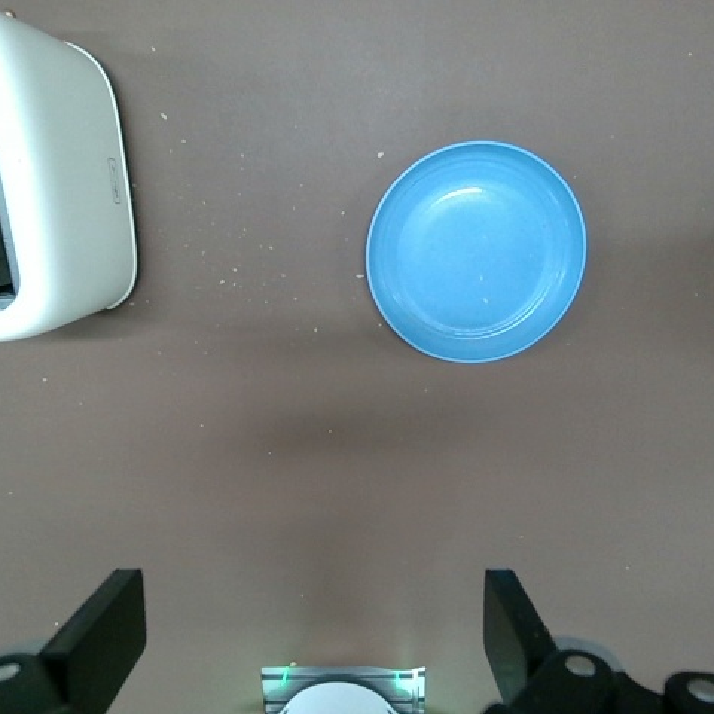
Q1. How far laterally do the gripper fingers have to travel to be aligned with the blue plate at (478, 231)?
A) 12.5 centimeters left
B) 12.5 centimeters right
A1. B)

Q2. tool tip to the toaster at (9, 104), distance please
A) 106.7 centimeters
B) 62.6 centimeters
C) 21.5 centimeters
D) 36.7 centimeters
A2. D)

Q3. wrist view, how much up or down to line the jaws with the blue plate at (478, 231)?
A) 15.1 centimeters up
B) 15.1 centimeters down
A3. A)

Q4. The blue plate at (478, 231): how far in front of the fingers, along the direction the hand points?
A) 75.0 centimeters
B) 147.7 centimeters
C) 38.1 centimeters
D) 290.8 centimeters
A4. C)

